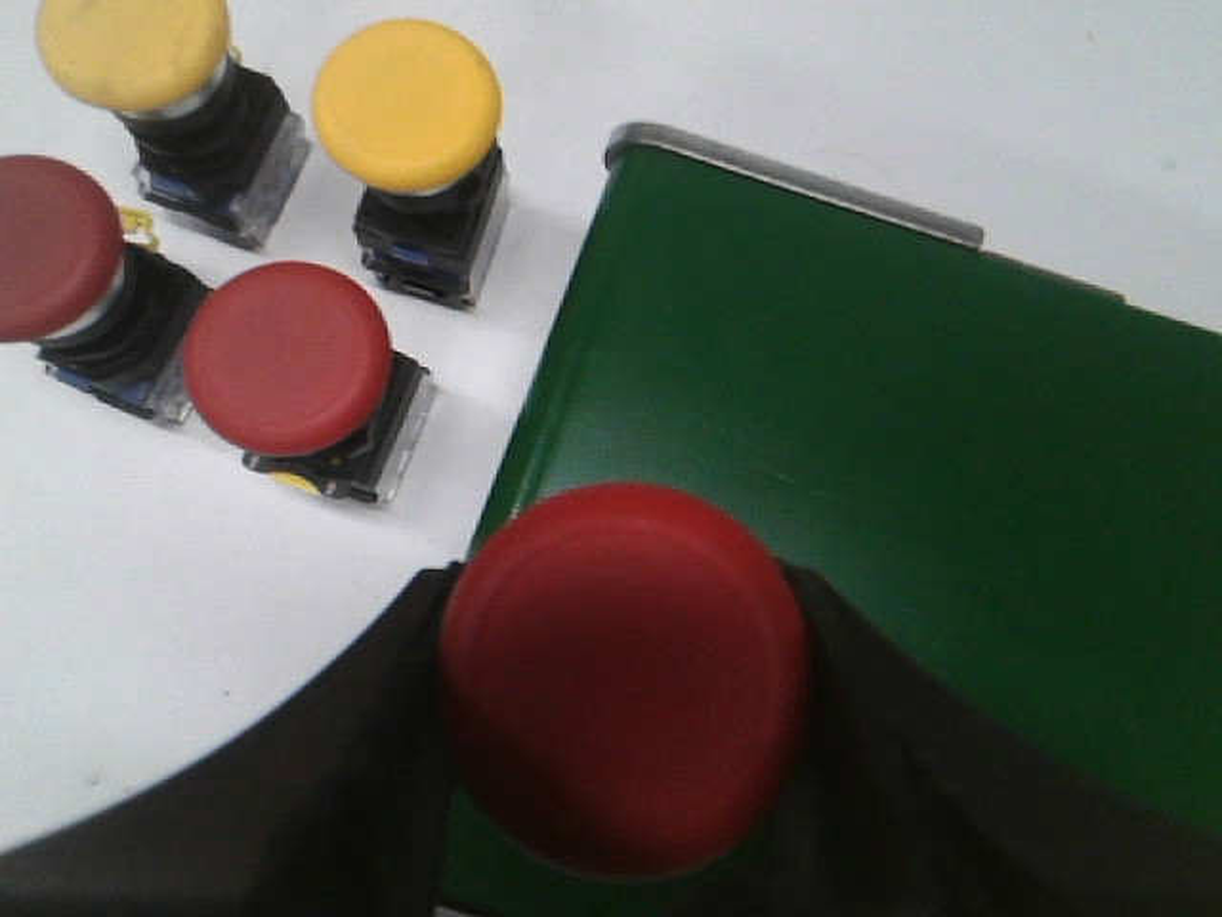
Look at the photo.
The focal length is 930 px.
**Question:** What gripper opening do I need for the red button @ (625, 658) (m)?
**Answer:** 0.040 meters.

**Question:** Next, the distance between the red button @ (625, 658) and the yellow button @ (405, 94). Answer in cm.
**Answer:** 13.6 centimeters.

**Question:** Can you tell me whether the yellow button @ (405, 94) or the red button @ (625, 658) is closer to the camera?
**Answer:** The red button.

